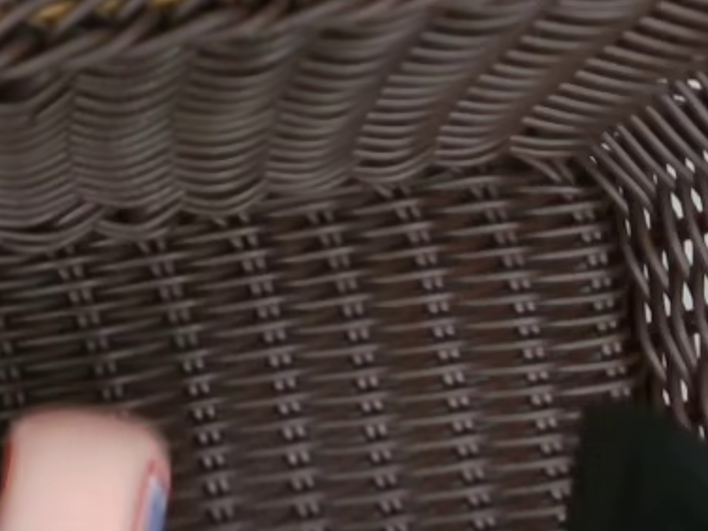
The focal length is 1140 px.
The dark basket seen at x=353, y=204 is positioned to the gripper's right.
